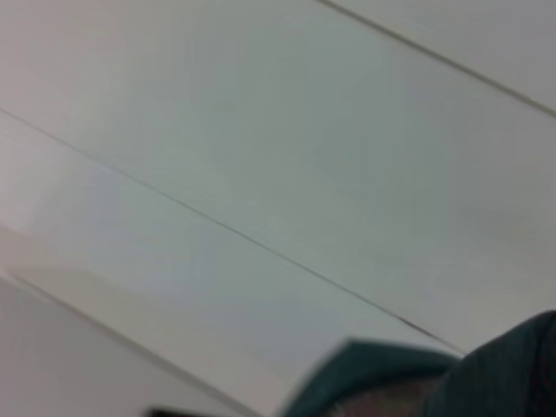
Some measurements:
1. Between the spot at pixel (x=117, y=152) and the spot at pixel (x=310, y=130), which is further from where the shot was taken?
The spot at pixel (x=117, y=152) is the more distant one.
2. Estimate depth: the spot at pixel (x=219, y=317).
0.983 m from the camera.
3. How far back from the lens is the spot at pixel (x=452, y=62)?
It's about 0.427 m away.
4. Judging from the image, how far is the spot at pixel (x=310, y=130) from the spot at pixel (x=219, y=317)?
My estimate is 0.525 m.
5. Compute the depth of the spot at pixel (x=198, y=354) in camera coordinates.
It's roughly 1.191 m from the lens.
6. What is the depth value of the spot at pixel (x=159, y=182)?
It's roughly 0.739 m from the lens.
